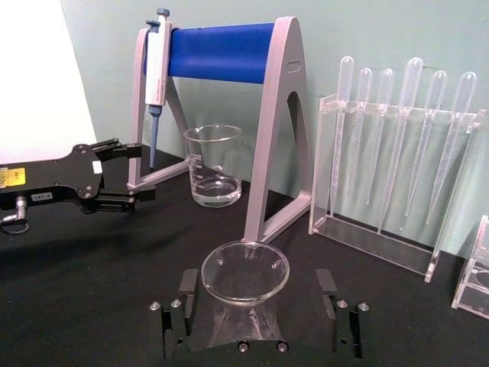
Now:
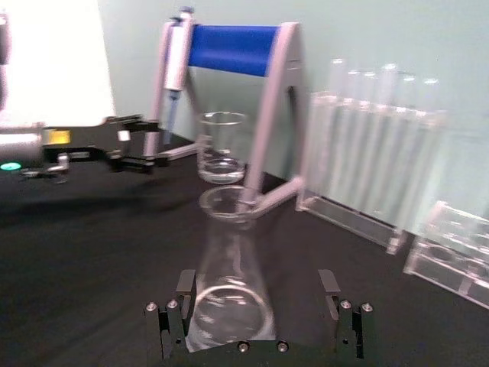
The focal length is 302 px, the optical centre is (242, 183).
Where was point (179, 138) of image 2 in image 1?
[166, 154]
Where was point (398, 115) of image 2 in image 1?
[424, 118]
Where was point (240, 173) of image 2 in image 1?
[237, 193]
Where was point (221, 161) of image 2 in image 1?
[216, 180]
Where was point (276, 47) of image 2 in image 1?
[273, 47]
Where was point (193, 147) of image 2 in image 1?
[183, 166]
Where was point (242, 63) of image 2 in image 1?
[232, 69]
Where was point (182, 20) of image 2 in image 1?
[156, 24]
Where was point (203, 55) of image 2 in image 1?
[186, 63]
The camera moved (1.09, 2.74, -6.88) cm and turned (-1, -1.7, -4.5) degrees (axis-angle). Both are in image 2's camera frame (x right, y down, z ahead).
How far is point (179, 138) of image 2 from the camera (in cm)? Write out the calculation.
Match in image 1: (166, 154)
Lens distortion: small
Corrected for the turn = (166, 154) rotated by (1, 1.7, 4.5) degrees = (178, 143)
Shift in y = 143 − 138 = 5 px, too small to triangulate
Depth ≈ 79.6 cm
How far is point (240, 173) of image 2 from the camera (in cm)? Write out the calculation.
Match in image 1: (237, 193)
Lens distortion: small
Corrected for the turn = (237, 193) rotated by (1, 1.7, 4.5) degrees = (245, 188)
Shift in y = 188 − 173 = 15 px
Pixels from centre = 188 − 183 = 5 px
Depth = (focal length × move down − pixels from centre × move ahead) ÷ shift = (302 × 2.74 − 5 × (-6.88)) ÷ 15 = (827.48 − (-34.4)) ÷ 15 = 861.88 ÷ 15 = 57.5 cm
